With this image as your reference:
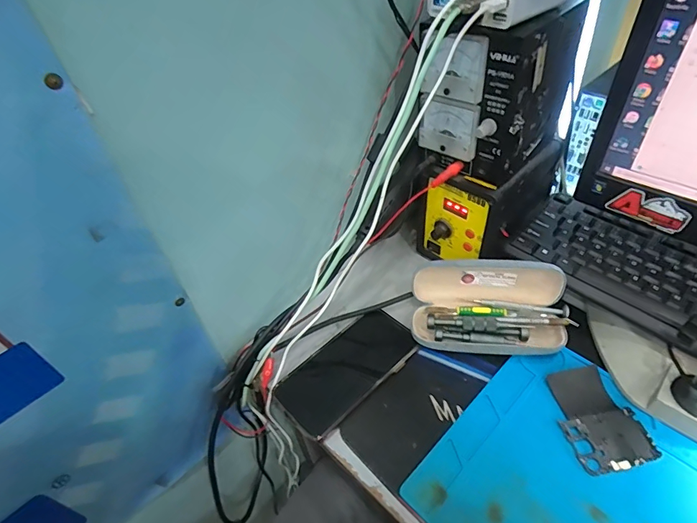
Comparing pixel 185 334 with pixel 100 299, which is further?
pixel 185 334

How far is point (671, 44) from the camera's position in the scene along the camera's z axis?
1.150 ft

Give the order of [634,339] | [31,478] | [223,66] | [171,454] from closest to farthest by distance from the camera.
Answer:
[223,66]
[31,478]
[634,339]
[171,454]

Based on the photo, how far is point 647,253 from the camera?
0.454 metres

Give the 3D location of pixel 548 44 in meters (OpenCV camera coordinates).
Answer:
(0.177, -0.192, 0.369)

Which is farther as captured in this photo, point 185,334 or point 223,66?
point 185,334

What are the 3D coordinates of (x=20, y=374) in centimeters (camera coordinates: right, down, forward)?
(-24.3, 8.4, 30.9)

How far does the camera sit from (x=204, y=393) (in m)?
0.469

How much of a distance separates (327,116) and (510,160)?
0.636ft

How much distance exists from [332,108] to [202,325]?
0.261m

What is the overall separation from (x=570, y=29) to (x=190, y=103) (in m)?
0.351

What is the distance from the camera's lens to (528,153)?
0.449 metres

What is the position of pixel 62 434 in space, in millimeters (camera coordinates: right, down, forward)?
(-247, 149, 360)

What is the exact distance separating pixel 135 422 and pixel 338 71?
0.405 metres

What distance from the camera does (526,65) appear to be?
35.7 centimetres

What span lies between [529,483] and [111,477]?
404 millimetres

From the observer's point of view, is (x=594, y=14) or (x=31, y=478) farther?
(x=594, y=14)

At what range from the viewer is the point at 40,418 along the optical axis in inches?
13.34

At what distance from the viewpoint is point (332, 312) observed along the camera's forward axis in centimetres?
51.0

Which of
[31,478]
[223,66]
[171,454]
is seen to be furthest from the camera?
[171,454]

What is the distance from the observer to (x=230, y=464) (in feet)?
1.886

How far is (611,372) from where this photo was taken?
41.6 centimetres

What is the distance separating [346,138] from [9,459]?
16.58 inches
